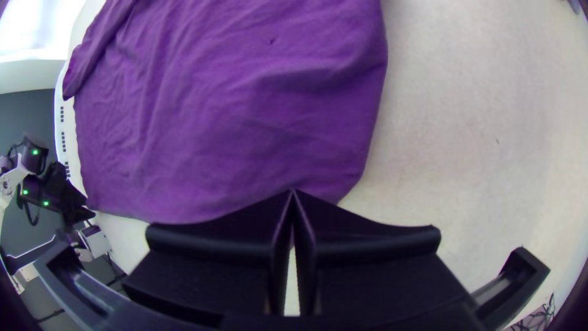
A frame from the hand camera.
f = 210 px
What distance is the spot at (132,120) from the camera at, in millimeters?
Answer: 161 mm, roughly.
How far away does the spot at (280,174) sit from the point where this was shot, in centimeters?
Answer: Approximately 11.5 cm.
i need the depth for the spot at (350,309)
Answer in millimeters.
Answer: 27 mm from the camera.
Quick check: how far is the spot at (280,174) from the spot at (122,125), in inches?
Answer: Somewhere around 7.6 in.
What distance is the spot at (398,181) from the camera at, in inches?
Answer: Its depth is about 4.4 in.
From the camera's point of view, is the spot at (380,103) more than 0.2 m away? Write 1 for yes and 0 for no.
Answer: 0
